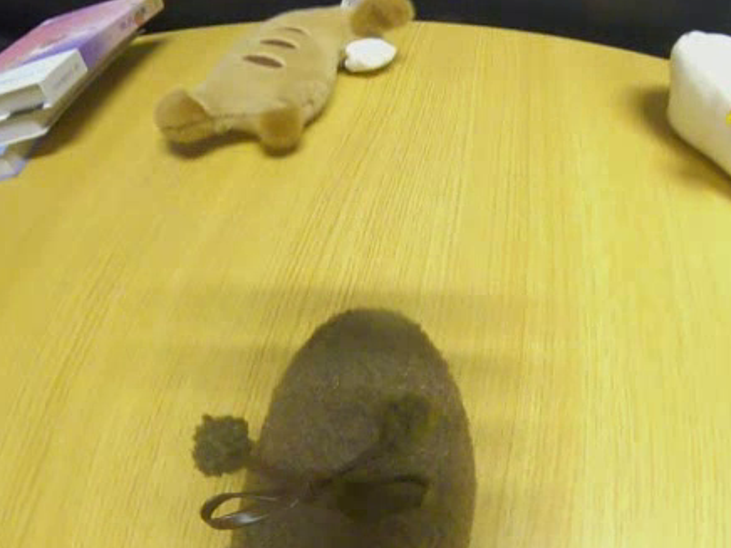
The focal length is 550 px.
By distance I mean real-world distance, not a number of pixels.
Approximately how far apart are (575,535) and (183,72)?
571mm

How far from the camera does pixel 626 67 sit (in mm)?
488

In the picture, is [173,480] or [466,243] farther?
[466,243]

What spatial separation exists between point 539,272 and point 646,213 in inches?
4.09

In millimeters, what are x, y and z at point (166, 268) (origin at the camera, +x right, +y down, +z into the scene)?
(-122, -8, 325)

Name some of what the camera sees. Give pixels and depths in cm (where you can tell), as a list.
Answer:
- wooden table (656,394): 23.7 cm
- tan plush toy (279,77): 37.6 cm
- fuzzy brown shoe (362,463)

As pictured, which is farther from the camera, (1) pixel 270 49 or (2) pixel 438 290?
(1) pixel 270 49

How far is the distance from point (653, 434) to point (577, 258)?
4.93 inches

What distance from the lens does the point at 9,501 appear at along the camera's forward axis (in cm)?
22.8

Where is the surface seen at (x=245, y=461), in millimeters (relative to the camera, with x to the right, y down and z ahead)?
(-56, 95, 232)

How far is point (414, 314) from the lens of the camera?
28.0 cm

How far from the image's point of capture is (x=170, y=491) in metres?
0.227

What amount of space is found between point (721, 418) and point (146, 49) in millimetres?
714

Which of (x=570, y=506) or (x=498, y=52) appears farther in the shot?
(x=498, y=52)

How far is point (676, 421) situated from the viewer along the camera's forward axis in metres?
0.225

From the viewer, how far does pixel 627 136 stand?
39.3 centimetres

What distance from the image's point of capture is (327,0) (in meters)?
0.605

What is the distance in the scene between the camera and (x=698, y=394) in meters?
0.234
